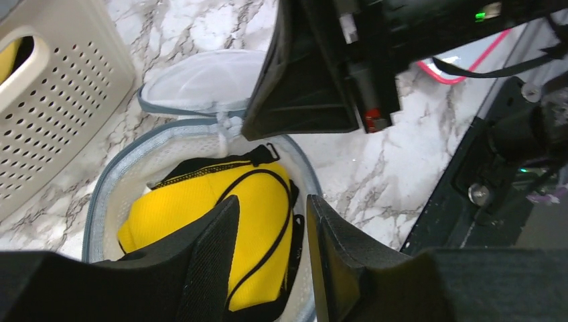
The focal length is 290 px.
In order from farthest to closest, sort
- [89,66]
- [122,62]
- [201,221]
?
[122,62] → [89,66] → [201,221]

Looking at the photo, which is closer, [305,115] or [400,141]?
[305,115]

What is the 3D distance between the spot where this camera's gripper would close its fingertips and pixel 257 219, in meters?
0.09

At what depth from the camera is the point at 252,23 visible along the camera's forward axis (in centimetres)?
35.3

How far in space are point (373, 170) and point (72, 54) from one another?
307 mm

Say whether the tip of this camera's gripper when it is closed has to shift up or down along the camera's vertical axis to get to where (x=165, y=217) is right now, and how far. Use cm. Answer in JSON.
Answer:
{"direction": "down", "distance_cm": 2.0}

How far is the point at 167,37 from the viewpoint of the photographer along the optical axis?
329 millimetres

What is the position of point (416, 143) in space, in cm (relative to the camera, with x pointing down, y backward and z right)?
(-2.6, -36.9, 16.5)

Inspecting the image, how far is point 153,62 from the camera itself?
32.1cm

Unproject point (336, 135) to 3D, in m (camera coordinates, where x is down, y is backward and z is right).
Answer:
(-0.035, -0.349, 0.060)

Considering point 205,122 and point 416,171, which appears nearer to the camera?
point 205,122

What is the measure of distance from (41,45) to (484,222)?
0.46m

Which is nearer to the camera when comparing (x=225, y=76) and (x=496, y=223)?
(x=225, y=76)

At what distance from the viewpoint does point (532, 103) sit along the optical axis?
0.41 m

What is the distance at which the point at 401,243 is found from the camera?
0.34m

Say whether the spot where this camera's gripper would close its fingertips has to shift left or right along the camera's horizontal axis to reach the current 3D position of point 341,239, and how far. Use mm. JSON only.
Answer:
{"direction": "right", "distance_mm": 24}

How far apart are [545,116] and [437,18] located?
0.928 ft

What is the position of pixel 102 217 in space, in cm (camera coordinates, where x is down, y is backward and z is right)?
(3.2, -17.4, -11.2)

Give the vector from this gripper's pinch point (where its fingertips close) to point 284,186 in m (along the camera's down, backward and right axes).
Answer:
(0.000, -0.089, 0.005)

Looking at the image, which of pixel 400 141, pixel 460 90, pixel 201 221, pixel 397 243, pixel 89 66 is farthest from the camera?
pixel 460 90

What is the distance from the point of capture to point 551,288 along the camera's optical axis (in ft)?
0.10

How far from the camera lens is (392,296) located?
0.135 ft

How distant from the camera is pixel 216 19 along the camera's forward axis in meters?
0.34

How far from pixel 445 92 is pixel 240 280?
0.35m

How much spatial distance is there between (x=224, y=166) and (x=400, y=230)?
0.23 m

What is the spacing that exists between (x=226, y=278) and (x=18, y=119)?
7.56 inches

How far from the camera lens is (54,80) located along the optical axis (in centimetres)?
19.9
